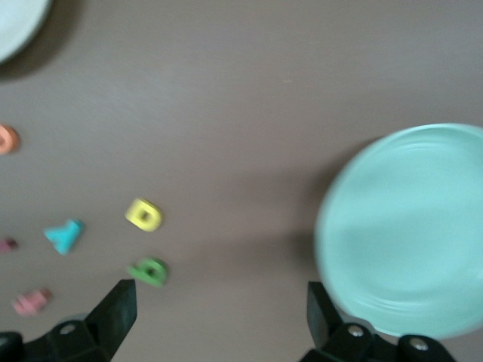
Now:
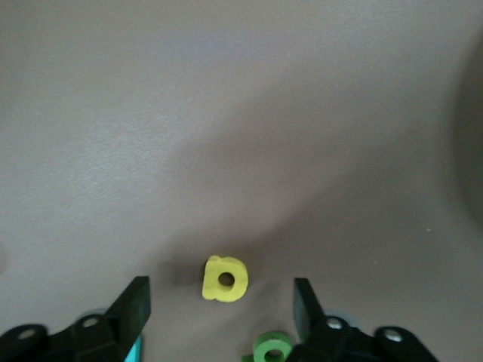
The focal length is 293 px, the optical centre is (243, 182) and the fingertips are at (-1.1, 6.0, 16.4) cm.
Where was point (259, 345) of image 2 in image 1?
[145, 261]
